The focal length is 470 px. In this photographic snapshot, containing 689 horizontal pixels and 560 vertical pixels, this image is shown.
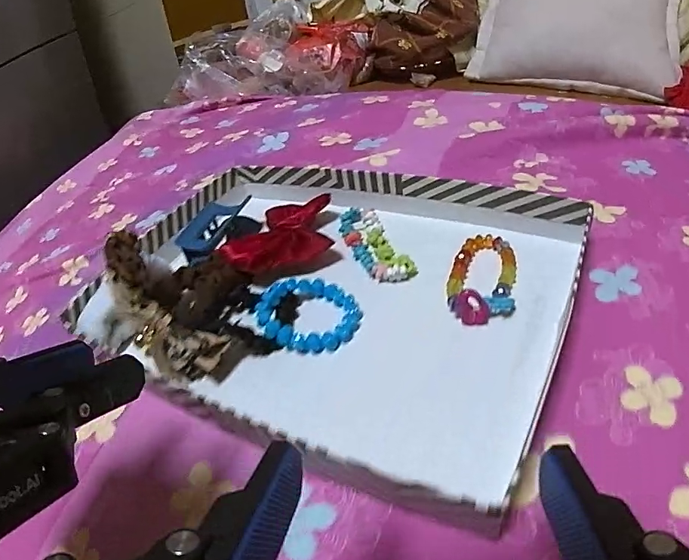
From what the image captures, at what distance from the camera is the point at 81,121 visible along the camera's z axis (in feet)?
4.16

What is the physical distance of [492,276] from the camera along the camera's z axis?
28.7 cm

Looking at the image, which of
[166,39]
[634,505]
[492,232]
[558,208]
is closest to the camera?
[634,505]

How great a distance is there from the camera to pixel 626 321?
0.23 meters

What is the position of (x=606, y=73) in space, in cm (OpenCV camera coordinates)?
(43.7, -37.8, 65.6)

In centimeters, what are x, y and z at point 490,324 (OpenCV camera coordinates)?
(8.3, 2.5, 25.5)

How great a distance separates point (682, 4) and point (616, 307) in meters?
0.86

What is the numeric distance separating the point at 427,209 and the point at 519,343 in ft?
0.48

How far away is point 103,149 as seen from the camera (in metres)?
0.73

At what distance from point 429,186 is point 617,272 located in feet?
0.49

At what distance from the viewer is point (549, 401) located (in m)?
0.21

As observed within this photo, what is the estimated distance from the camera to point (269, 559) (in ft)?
0.28

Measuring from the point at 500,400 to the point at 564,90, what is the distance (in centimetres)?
70.2

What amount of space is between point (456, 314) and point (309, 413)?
103mm

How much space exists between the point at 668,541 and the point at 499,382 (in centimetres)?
16.5

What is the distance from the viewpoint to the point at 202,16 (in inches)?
48.28

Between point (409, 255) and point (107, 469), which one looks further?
point (409, 255)

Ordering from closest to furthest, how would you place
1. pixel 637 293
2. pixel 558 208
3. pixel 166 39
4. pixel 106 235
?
pixel 637 293, pixel 558 208, pixel 106 235, pixel 166 39

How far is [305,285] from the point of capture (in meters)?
0.30

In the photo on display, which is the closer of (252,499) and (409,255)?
(252,499)

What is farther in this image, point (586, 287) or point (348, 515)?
point (586, 287)

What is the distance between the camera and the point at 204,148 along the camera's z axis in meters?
0.65

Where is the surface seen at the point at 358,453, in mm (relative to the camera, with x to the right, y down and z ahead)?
(5, 82, 209)
